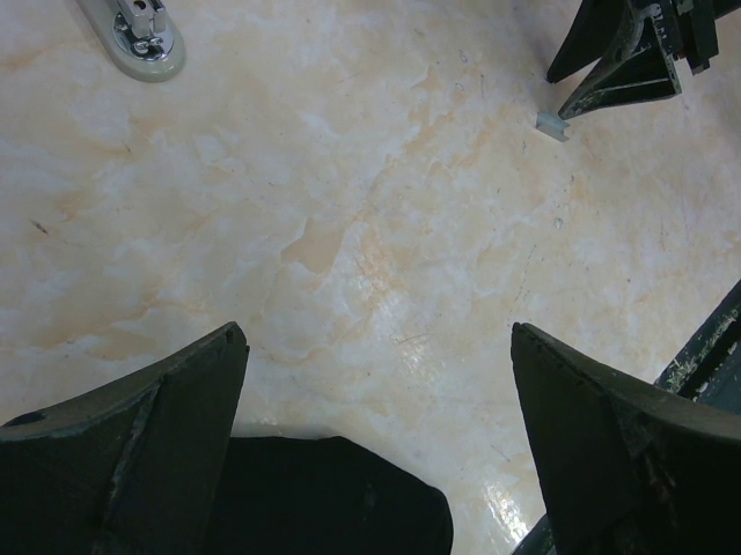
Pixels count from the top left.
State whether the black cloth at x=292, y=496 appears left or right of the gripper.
Left
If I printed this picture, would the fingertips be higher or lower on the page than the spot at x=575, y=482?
Higher
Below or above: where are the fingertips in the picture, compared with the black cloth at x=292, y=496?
Above
